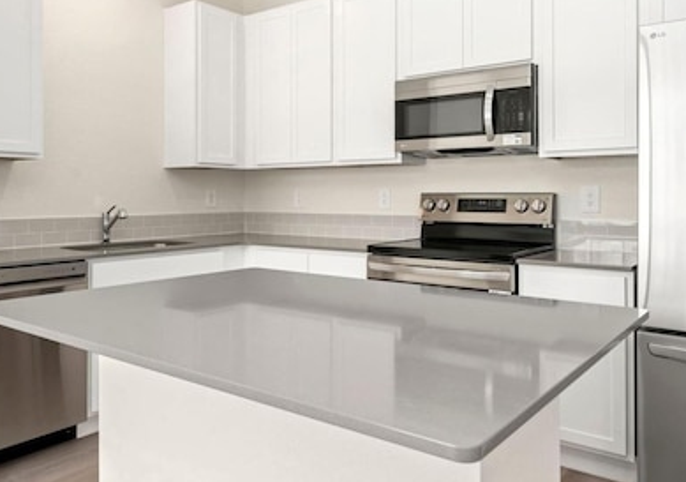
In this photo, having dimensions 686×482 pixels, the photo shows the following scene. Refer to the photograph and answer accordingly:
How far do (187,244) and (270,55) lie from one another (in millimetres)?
1386

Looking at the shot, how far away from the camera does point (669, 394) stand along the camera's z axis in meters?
2.34

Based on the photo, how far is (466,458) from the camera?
72cm

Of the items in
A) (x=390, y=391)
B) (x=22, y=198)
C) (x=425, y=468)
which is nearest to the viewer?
(x=390, y=391)

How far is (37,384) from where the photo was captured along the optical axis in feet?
9.41

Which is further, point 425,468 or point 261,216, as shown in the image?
point 261,216

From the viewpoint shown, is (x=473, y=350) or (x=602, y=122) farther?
(x=602, y=122)

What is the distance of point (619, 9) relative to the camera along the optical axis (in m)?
2.84

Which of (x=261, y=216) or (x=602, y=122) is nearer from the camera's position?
(x=602, y=122)

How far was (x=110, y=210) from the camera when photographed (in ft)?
12.4

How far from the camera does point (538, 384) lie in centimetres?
94

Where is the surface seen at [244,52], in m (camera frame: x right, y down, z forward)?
(-0.67, -1.29, 4.23)

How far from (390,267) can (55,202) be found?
1924 mm

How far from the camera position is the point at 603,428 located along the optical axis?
2.74 m

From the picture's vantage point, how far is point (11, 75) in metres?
2.94

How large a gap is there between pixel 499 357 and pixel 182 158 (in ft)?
10.8

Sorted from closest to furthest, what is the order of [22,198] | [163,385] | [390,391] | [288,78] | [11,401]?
[390,391] < [163,385] < [11,401] < [22,198] < [288,78]

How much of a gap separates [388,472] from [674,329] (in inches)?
64.0

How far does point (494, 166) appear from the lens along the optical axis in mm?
3584

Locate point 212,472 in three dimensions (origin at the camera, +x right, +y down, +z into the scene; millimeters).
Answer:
(-288, 505, 1399)

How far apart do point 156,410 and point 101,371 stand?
24 cm

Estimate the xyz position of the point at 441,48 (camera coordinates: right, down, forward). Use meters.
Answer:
(0.53, -1.03, 3.38)

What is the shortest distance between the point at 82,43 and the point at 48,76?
1.03ft
